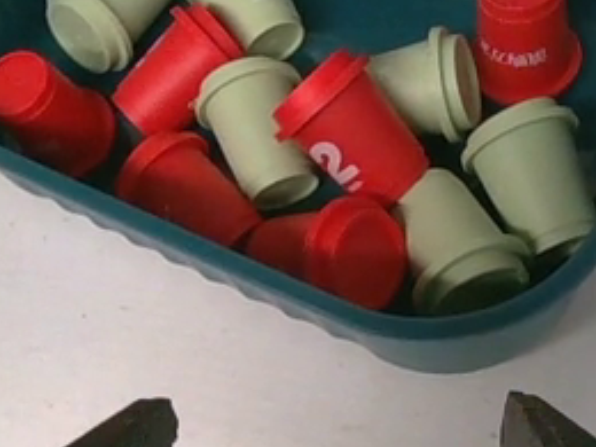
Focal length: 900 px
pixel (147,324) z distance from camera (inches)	12
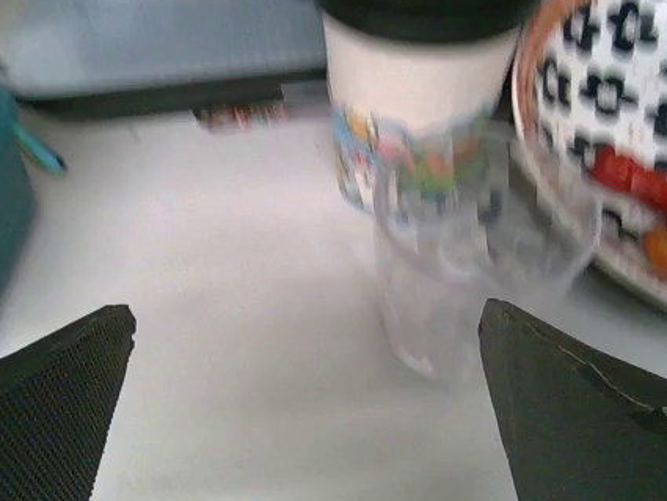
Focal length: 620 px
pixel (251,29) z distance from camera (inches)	13
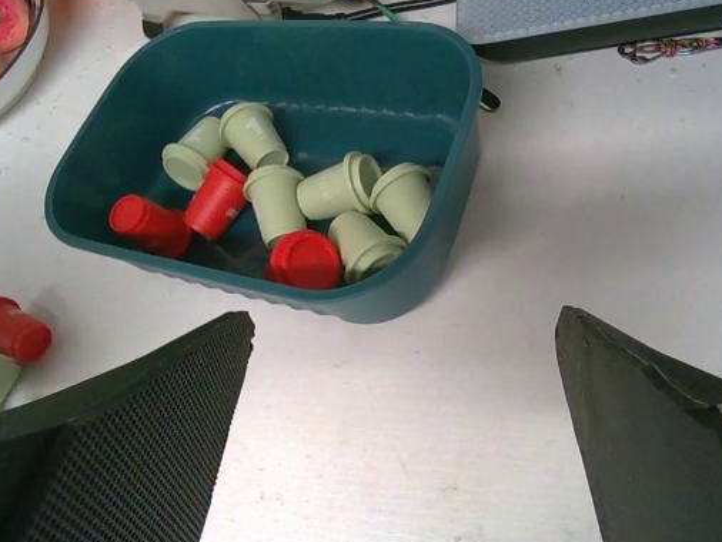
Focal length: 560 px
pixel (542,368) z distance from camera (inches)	10
